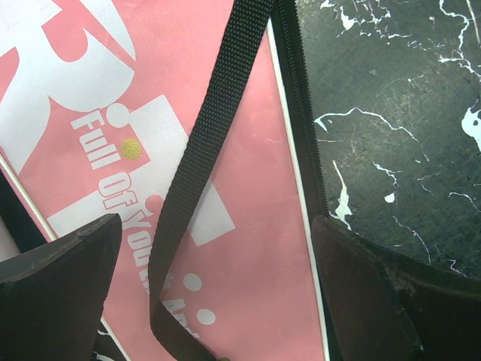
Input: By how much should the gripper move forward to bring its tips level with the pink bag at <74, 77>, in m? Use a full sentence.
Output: The axial distance from the jaws to the pink bag at <74, 77> is 0.070 m.
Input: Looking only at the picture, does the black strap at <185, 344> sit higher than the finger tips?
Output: No.
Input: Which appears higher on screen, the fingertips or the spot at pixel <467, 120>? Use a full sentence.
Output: The spot at pixel <467, 120> is higher in the 2D image.
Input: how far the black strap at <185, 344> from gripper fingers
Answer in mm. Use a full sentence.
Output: The distance separating the black strap at <185, 344> from the fingertips is 99 mm.
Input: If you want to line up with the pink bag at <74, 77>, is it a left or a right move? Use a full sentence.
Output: To grasp the pink bag at <74, 77>, the jaws have to slide left.
